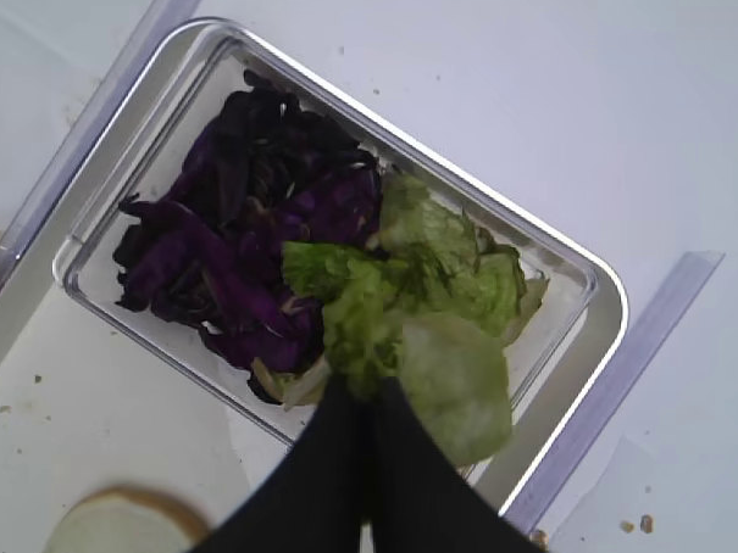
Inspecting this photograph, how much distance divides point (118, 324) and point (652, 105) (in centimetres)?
28.9

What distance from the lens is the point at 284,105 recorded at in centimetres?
27.8

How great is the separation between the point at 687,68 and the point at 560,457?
0.663 feet

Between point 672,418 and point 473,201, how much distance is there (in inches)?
5.73

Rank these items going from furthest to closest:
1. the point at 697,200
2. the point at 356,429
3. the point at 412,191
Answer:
the point at 697,200
the point at 412,191
the point at 356,429

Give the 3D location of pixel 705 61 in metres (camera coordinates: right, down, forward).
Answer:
(0.166, -0.106, 0.294)

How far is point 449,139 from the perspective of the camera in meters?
0.297

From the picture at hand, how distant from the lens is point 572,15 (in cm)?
29.5

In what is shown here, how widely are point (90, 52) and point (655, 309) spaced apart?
1.021 ft

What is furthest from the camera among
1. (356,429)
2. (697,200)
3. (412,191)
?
(697,200)

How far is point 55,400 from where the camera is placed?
0.308 m

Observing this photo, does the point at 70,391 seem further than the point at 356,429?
Yes

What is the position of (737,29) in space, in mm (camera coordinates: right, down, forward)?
(182, -122, 293)

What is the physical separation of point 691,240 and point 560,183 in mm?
69

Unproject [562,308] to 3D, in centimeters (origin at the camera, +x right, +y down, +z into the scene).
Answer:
(9.6, 1.6, 29.7)

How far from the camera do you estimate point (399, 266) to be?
0.261m

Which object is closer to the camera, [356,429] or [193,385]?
[356,429]

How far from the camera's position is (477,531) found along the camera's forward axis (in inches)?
2.73

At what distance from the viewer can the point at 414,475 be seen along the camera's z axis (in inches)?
3.23

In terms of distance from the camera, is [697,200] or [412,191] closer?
[412,191]

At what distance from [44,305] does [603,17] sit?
1.039 feet

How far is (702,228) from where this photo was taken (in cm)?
29.5

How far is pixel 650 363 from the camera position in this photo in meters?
0.298
